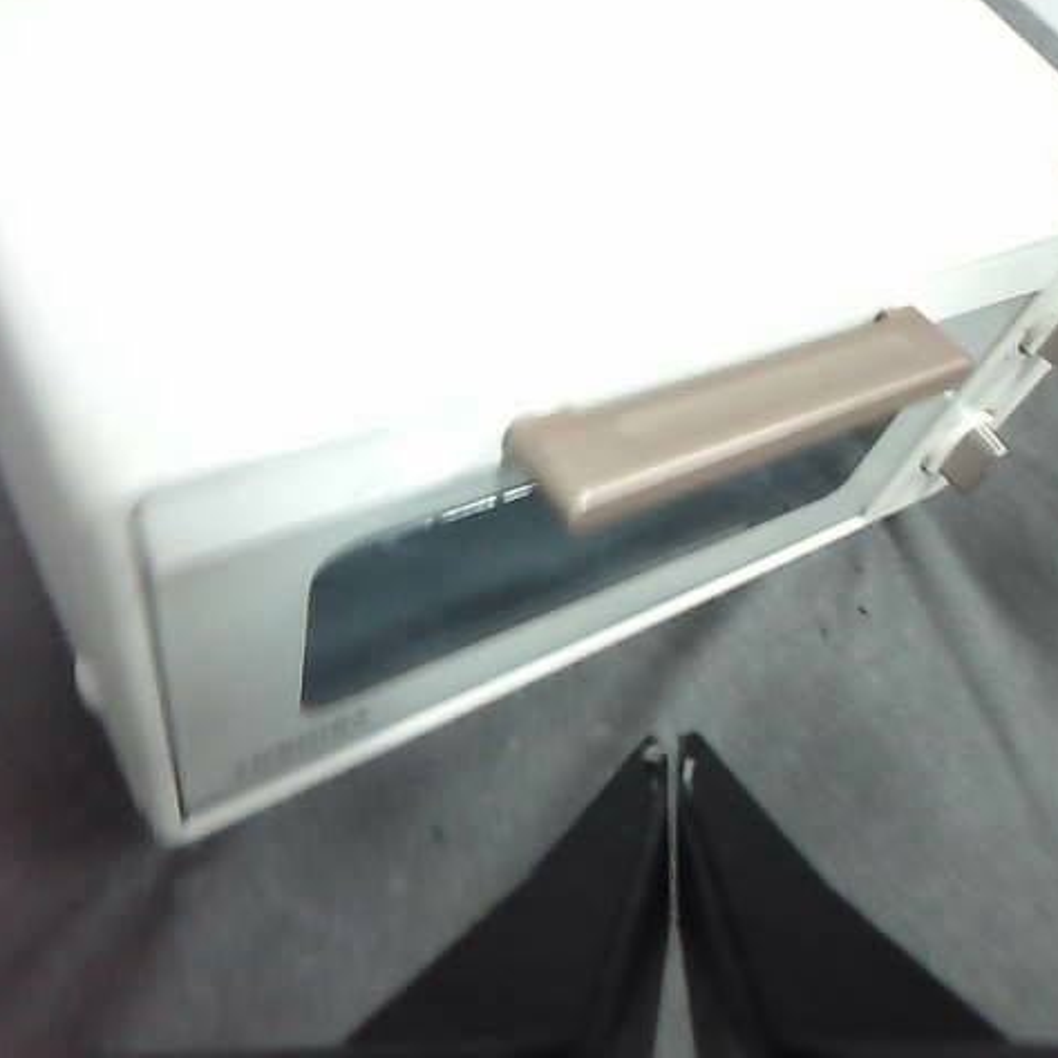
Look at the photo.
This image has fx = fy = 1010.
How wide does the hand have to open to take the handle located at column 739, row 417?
2.6 cm.
